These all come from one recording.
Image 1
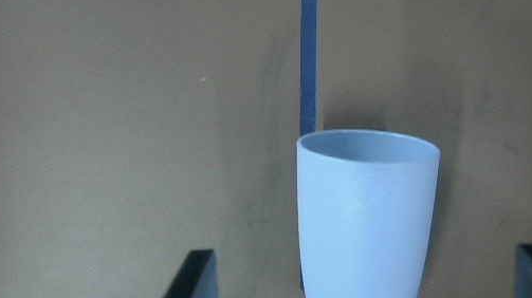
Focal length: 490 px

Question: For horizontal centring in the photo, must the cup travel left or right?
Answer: left

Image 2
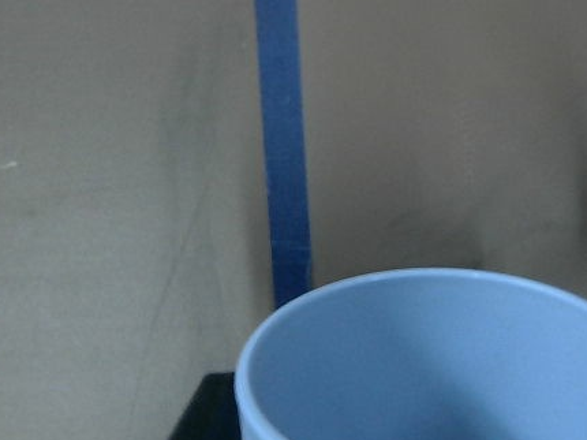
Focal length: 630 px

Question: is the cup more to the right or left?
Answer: right

